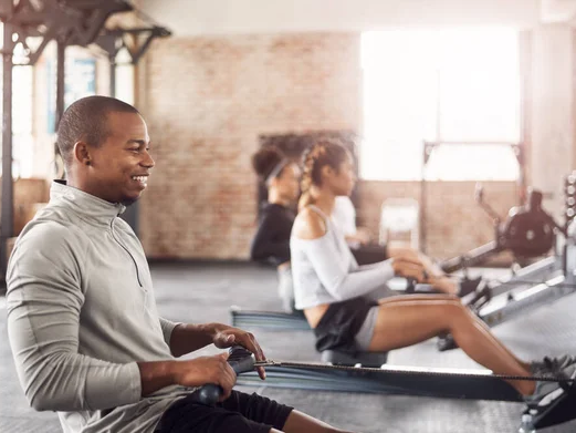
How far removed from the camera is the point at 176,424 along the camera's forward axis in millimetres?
1284

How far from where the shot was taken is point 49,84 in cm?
881

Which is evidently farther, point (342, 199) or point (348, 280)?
point (342, 199)

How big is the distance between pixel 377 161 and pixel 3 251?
5.28 m

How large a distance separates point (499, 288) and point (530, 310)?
4.64 ft

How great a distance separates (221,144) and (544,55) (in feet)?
15.4

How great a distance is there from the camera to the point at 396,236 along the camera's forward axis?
30.0 feet

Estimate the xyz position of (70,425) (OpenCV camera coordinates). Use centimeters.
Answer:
(-44, 43, 134)

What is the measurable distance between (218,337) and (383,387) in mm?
1679

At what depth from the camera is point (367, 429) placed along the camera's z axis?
2719 mm

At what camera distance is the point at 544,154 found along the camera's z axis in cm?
903

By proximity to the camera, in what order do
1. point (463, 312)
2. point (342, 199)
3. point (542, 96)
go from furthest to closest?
point (542, 96), point (342, 199), point (463, 312)

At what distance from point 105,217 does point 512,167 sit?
8758mm

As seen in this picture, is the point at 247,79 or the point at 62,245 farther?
the point at 247,79

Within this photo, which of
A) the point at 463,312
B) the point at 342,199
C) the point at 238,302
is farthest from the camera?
the point at 238,302

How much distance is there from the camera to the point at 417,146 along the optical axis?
30.9ft

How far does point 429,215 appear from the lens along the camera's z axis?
9.44 m

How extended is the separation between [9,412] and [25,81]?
265 inches

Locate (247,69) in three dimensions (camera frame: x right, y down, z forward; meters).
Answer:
(-0.61, -2.18, 9.82)

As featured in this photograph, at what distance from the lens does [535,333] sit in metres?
4.73

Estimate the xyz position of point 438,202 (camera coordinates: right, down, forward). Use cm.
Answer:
(213, -20, 940)

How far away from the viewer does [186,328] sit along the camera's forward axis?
1579 mm

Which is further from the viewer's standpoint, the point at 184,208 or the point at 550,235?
the point at 184,208
